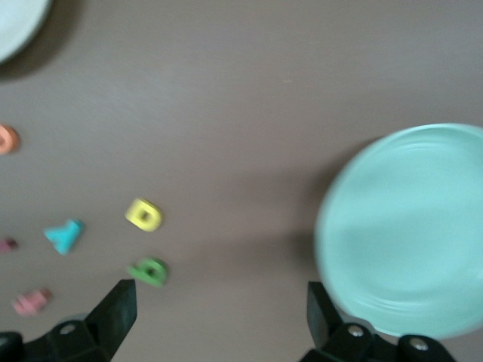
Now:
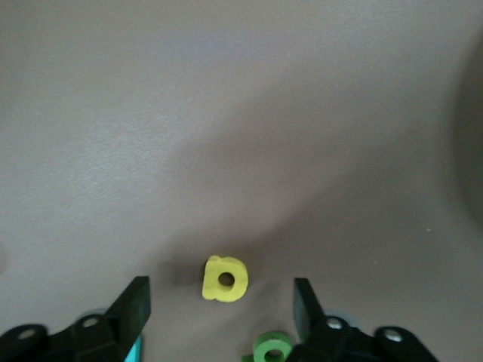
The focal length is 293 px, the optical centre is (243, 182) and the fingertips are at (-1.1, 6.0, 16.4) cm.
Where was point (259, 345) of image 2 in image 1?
[145, 261]
